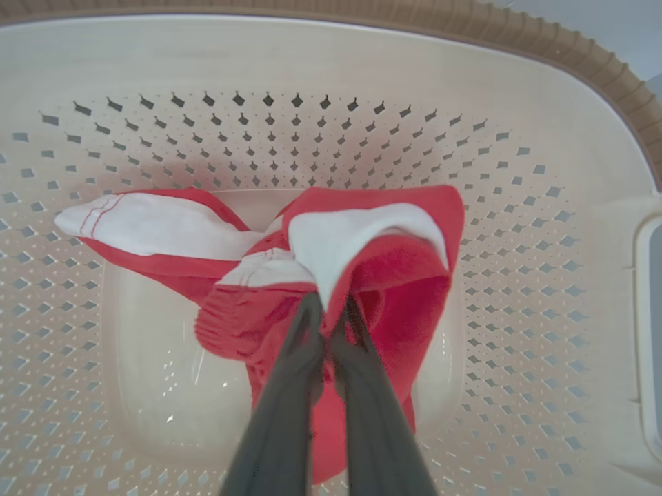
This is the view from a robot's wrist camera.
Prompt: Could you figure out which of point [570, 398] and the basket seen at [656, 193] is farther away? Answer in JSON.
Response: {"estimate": "point [570, 398]"}

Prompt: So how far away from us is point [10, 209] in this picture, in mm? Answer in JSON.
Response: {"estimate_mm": 143}

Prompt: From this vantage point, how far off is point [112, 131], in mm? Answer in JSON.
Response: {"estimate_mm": 140}

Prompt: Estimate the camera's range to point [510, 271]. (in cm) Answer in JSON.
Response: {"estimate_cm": 18.0}

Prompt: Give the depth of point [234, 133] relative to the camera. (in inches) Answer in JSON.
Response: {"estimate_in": 5.9}

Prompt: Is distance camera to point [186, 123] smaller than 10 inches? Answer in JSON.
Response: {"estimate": true}

